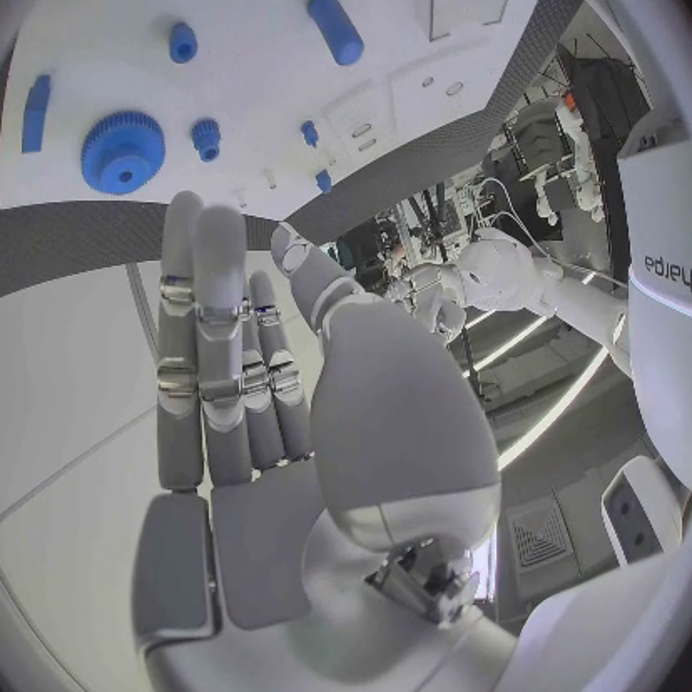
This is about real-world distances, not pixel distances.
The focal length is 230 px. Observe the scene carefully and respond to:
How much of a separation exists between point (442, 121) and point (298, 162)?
21.8cm

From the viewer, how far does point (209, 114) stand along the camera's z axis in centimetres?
10.8

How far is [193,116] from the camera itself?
0.10m

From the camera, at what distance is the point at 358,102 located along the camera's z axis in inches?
6.71

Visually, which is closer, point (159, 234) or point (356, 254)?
point (159, 234)

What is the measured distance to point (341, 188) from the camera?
1.247 ft

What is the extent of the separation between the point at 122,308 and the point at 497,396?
4402mm

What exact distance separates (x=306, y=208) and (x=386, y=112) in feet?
0.74

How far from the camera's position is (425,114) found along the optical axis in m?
0.22

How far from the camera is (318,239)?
645 millimetres

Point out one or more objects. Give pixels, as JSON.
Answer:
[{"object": "gear", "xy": [121, 152]}]

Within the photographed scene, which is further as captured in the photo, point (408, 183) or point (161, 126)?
point (408, 183)

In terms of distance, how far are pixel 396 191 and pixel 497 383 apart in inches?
143.29

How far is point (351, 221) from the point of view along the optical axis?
2.070 ft

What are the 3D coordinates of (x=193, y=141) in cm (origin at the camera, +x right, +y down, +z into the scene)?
(-11.2, -12.1, 11.5)

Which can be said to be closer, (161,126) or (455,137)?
(161,126)

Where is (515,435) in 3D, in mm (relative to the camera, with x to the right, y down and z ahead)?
(2265, 977, 2502)

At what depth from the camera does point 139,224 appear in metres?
0.17
